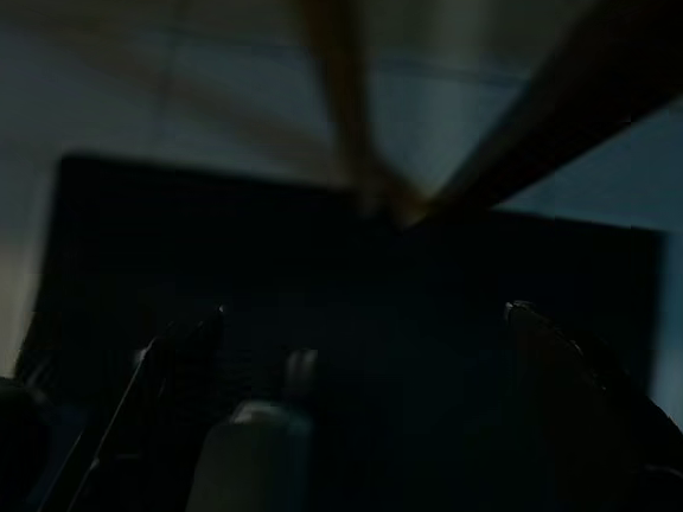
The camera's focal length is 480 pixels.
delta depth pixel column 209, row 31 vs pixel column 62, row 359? 0.104 m
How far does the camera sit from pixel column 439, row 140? 0.685 m
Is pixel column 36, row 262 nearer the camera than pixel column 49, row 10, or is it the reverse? pixel column 36, row 262
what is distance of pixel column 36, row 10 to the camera 0.842 m
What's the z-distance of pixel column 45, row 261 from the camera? 0.714 m
